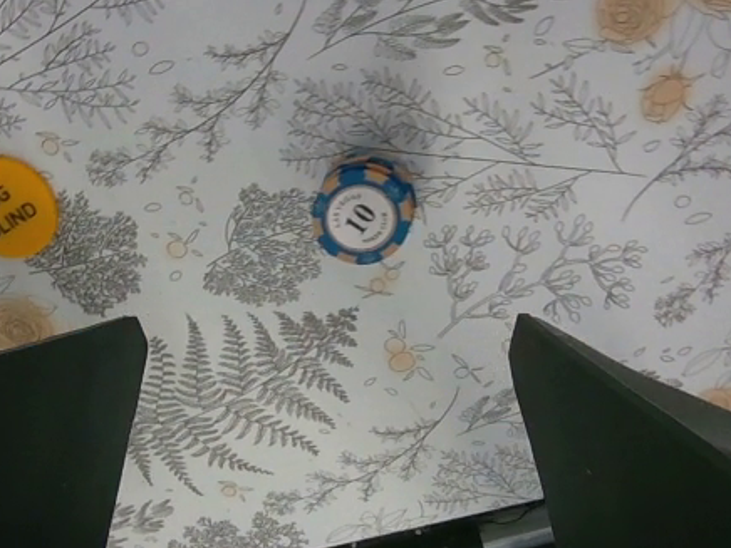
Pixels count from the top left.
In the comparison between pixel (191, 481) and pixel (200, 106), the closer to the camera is pixel (200, 106).
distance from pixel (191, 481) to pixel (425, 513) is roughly 13.0 centimeters
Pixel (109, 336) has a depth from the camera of 13.3 centimeters.
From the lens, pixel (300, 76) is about 27.4 centimeters away.
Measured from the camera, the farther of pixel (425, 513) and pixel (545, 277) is pixel (425, 513).
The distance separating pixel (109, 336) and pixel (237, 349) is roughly 19.6 centimeters.
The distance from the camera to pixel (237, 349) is 32.7 centimeters.
